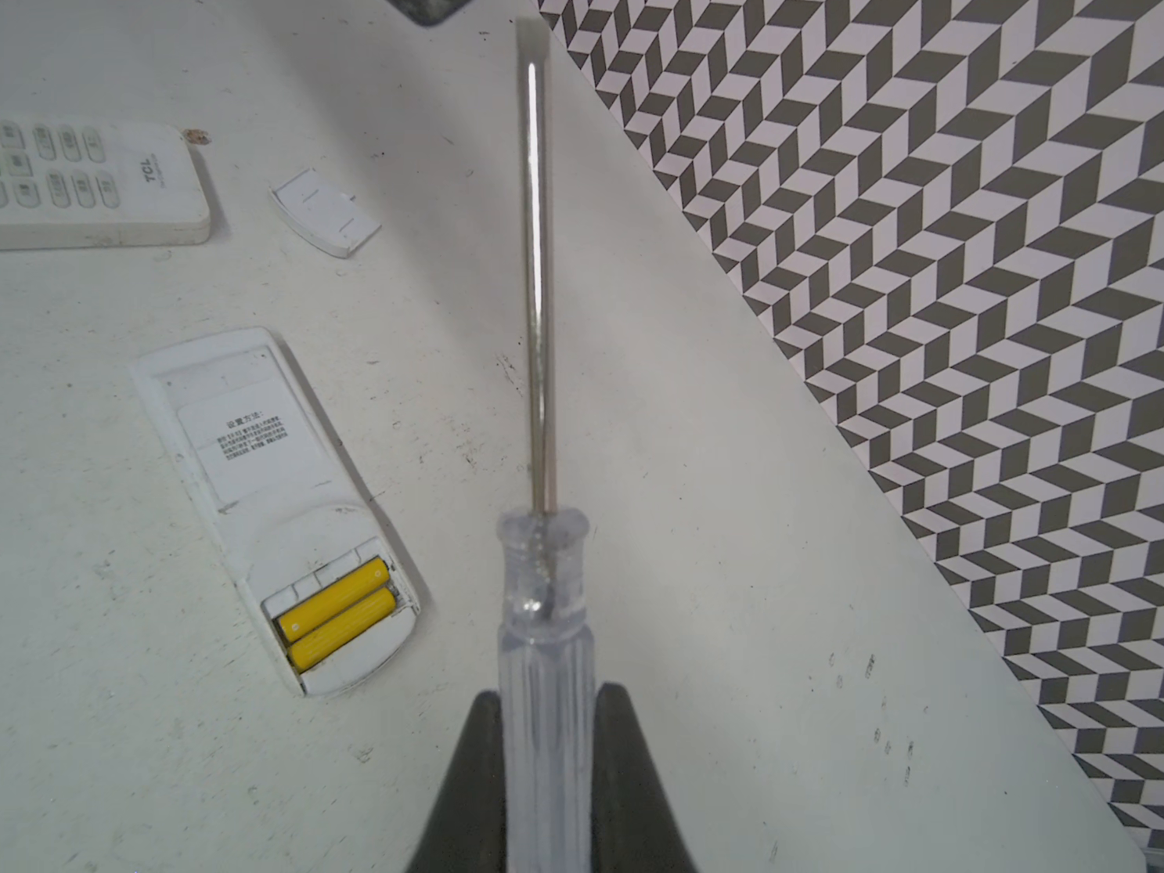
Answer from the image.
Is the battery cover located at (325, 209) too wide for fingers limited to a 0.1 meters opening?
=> No
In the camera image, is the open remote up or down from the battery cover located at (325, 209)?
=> Down
